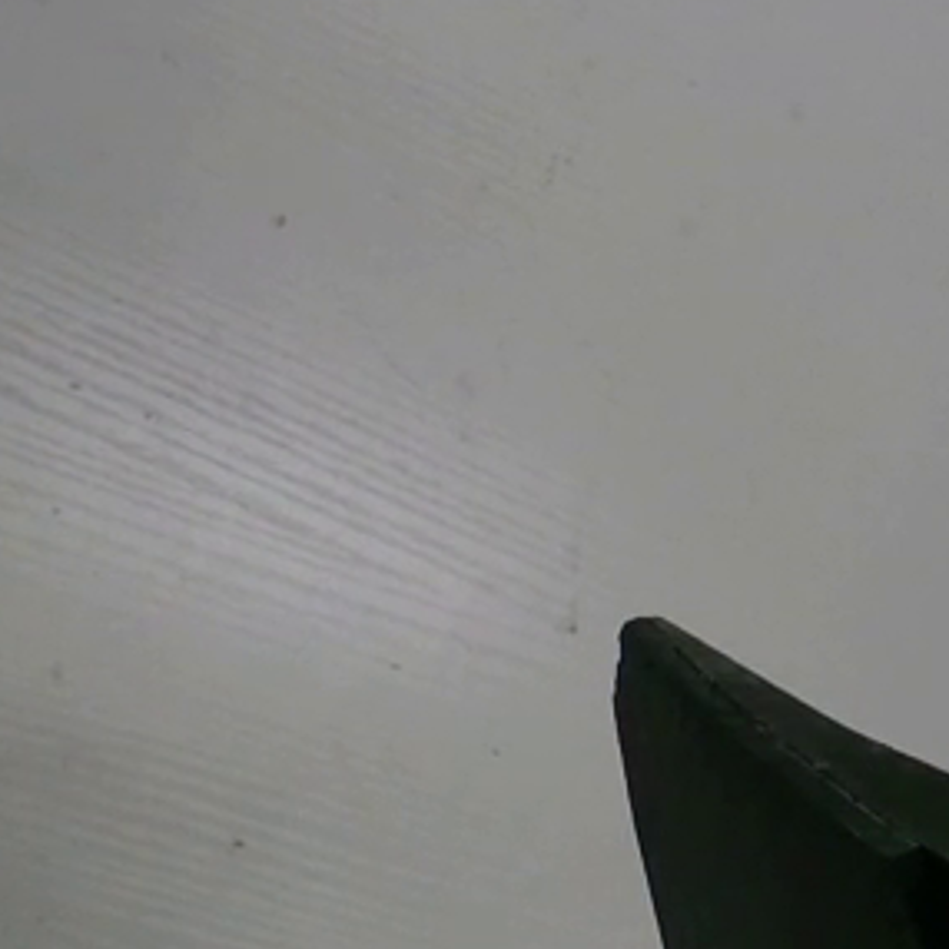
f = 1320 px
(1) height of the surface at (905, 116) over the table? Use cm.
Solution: 0.0 cm
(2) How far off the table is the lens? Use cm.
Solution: 29.9 cm
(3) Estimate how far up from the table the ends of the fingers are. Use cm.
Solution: 15.3 cm
